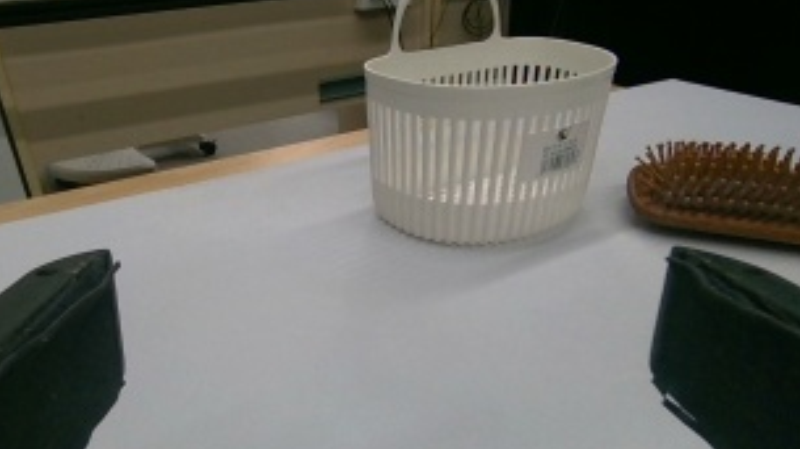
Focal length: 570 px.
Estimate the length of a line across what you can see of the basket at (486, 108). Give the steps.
Physical size ~ 14.0 cm
Edge pixels: (369, 83), (596, 136)
Size in pixels = sqrt((596 - 369)**2 + (136 - 83)**2) = 233 px
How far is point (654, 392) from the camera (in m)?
0.239
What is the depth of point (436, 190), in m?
0.335
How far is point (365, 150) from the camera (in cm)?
51.3
